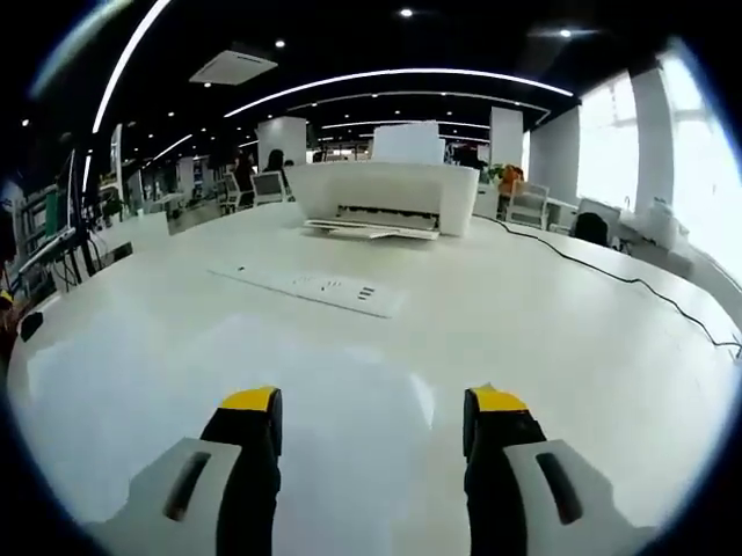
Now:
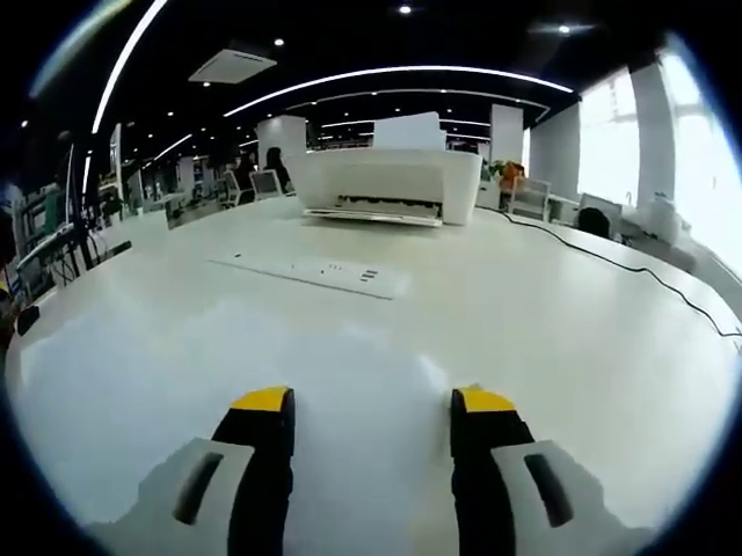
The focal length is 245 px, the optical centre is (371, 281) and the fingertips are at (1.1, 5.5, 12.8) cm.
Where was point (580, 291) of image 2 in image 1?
[575, 303]
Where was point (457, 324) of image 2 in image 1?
[449, 343]
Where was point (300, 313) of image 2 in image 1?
[302, 331]
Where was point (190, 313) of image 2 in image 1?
[190, 326]
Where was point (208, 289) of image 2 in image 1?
[208, 302]
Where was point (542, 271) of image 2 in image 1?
[535, 286]
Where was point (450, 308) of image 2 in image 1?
[443, 327]
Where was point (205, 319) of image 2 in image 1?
[204, 332]
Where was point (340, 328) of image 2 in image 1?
[339, 346]
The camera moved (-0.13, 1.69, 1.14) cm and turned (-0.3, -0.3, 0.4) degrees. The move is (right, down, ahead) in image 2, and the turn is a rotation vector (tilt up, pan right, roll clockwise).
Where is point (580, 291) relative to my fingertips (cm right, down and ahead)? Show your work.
Same point in image 1: (575, 303)
Lens distortion: too large to triangulate
Depth by eye ≈ 21.8 cm
Right of the camera ≈ 25.5 cm
Down from the camera ≈ 1.2 cm
Offset = (right, down, depth) - fingertips = (25.5, 1.2, 21.8) - (1.1, 5.5, 12.8) = (24.4, -4.3, 9.0) cm
Would the fingertips close on that exact spot? no
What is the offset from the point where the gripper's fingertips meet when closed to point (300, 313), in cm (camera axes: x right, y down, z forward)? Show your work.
Same point in image 1: (302, 331)
Lens distortion: too large to triangulate
Depth by eye ≈ 19.3 cm
Right of the camera ≈ -5.8 cm
Down from the camera ≈ 2.6 cm
Offset = (right, down, depth) - fingertips = (-5.8, 2.6, 19.3) - (1.1, 5.5, 12.8) = (-6.9, -2.9, 6.5) cm
Would the fingertips close on that exact spot? no
